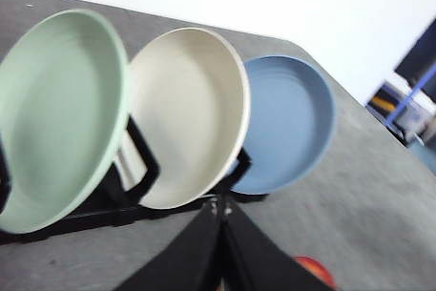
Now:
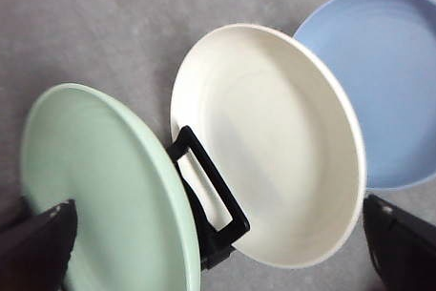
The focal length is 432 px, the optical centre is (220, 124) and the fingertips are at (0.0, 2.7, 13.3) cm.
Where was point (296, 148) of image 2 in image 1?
[203, 126]
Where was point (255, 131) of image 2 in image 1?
[176, 115]
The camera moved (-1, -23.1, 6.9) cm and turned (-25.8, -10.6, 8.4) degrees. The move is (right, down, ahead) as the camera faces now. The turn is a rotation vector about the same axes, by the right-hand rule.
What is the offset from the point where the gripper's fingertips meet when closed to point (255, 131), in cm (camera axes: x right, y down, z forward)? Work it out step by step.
Match in image 1: (176, 115)
Lens distortion: small
Without the rotation = (176, 115) rotated by (25.8, 10.6, -8.4) degrees = (240, -94)
Parallax in y = -94 - 131 = -225 px
Pixels from centre = -94 - 124 = -218 px
Depth = (focal length · move down - pixels from centre · move ahead) / parallax = (432 · (-23.1) - (-218) · 6.9) / (-225) = (-9979.2 - (-1504.2)) / (-225) = -8475 / (-225) = 37.7 cm
Right of the camera = (x - centre x) · depth / focal length = (255 - 220) · 37.7 / 432 = 3.1 cm
Down from the camera = (y - centre y) · depth / focal length = (131 - 124) · 37.7 / 432 = 0.6 cm
Offset = (right, down, depth) - fingertips = (3.1, 0.6, 37.7) - (0.0, 2.7, 13.3) = (3.1, -2.1, 24.4) cm
Between the fingers? no
